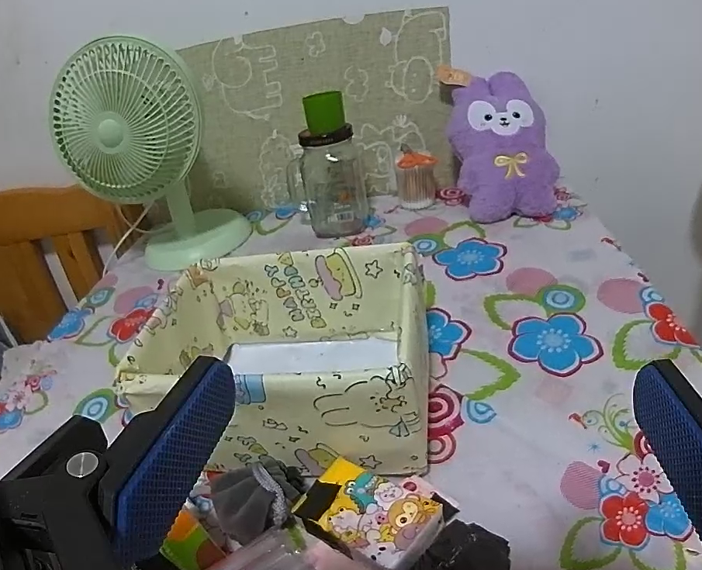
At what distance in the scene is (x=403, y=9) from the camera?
0.60 metres

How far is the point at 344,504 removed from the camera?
25.6cm

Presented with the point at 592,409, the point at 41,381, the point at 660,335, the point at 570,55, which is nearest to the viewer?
the point at 592,409

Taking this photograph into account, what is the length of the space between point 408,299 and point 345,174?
334 millimetres

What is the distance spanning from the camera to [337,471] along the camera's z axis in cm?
27.7

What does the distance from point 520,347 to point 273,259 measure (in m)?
0.22

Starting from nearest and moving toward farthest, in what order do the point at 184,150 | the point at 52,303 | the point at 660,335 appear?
1. the point at 660,335
2. the point at 184,150
3. the point at 52,303

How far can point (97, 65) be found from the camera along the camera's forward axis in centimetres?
46.2

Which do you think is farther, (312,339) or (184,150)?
(184,150)

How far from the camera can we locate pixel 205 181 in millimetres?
768

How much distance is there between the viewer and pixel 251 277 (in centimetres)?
40.7

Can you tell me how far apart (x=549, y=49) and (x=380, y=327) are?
1.670 feet

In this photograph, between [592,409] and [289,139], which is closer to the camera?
[592,409]

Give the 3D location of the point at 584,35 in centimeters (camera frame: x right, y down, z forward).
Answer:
(34.4, -37.5, 58.5)

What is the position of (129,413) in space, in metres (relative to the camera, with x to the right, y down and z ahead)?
(-0.207, 0.121, 0.398)

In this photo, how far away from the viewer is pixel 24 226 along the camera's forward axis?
31.93 inches

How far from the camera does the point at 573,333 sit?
1.255 ft

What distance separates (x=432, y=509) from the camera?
0.24 meters

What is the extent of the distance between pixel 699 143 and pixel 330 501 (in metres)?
0.81

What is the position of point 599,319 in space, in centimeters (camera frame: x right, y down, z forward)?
(22.2, 3.6, 38.9)

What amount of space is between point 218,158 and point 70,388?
1.472 feet

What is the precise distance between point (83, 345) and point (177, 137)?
0.27 meters

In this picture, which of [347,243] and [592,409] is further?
[347,243]
